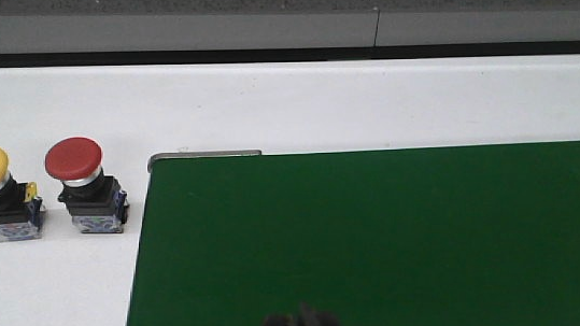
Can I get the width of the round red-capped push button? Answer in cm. About 3.7 centimeters
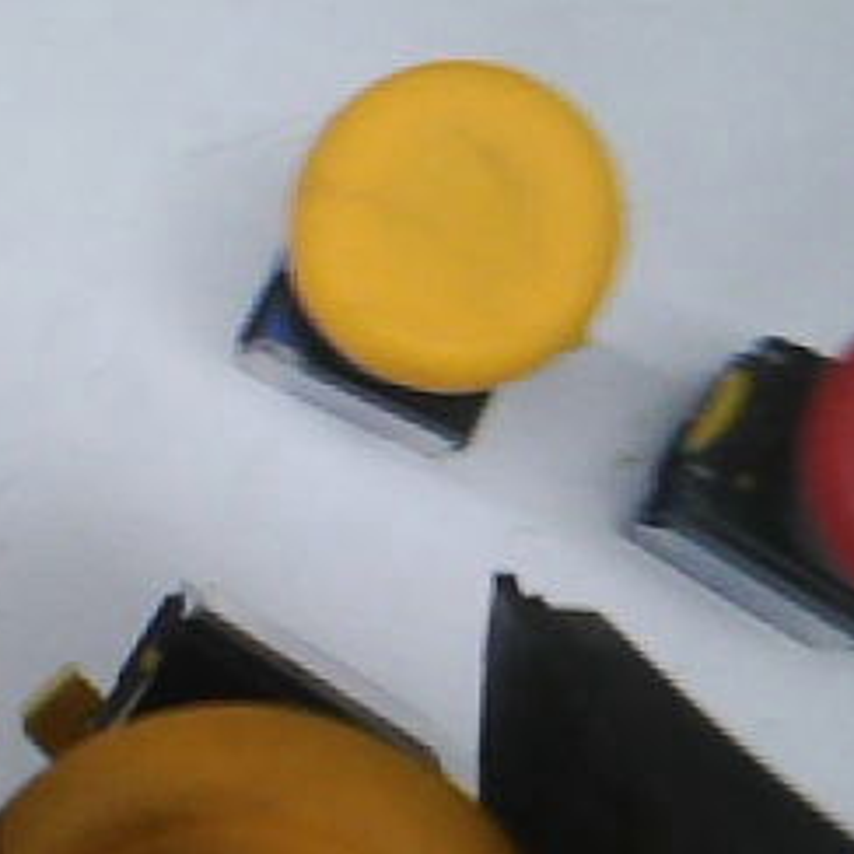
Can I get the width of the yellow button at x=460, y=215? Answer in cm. About 3.6 centimeters
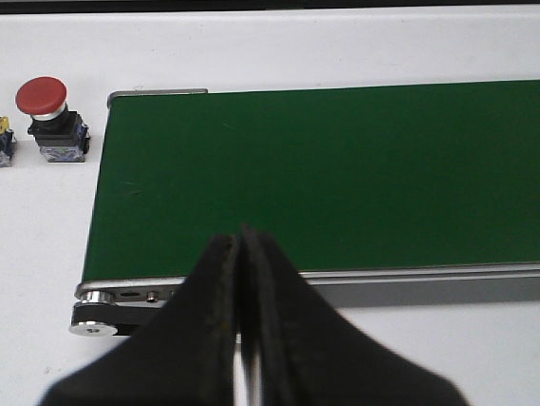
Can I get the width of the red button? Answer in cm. About 3.7 centimeters
